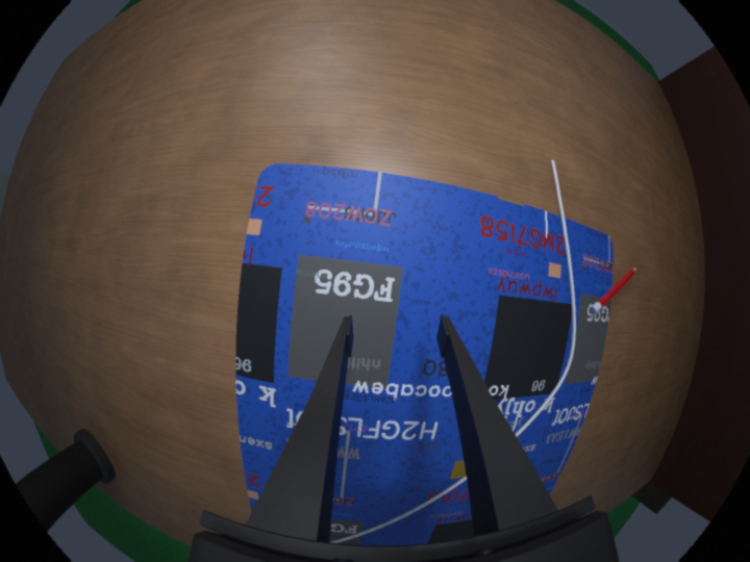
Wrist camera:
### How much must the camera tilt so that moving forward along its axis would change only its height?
4 deg.

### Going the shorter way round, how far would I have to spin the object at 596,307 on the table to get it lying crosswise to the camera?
24 deg.

